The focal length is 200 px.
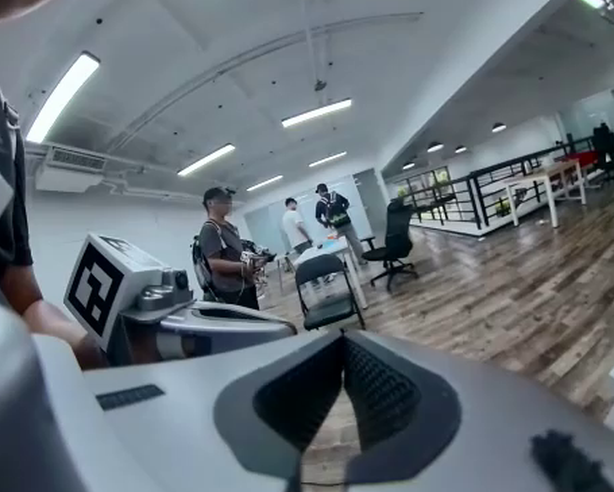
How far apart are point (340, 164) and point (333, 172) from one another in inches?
11.48

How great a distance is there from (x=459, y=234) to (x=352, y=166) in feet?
10.620

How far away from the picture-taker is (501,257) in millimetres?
1666

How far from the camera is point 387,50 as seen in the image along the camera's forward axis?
2.354 m

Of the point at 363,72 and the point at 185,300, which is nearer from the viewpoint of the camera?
the point at 185,300

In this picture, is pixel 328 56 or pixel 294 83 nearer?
pixel 328 56

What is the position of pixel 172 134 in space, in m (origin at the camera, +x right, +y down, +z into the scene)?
(-2.544, -1.946, 3.210)

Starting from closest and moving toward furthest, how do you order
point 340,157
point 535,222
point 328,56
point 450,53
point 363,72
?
point 450,53 → point 535,222 → point 328,56 → point 363,72 → point 340,157

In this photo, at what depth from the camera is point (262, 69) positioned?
2462 millimetres

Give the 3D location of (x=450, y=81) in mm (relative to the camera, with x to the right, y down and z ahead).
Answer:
(1814, -2199, 1793)

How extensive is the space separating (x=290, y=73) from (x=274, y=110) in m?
0.973

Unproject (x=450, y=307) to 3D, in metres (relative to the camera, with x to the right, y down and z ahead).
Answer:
(1.218, 0.565, 1.478)

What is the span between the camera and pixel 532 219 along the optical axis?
1.966m

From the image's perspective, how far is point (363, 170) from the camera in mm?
5010

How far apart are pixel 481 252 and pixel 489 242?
12.80 inches

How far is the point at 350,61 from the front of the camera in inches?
101.92

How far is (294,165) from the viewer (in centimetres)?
555.9

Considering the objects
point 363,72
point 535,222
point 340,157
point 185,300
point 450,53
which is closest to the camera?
point 185,300

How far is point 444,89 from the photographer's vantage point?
1.970 m

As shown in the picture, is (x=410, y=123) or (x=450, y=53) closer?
(x=450, y=53)

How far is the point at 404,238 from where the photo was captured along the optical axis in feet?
7.850

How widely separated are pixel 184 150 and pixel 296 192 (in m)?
2.901

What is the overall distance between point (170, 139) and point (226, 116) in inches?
45.10
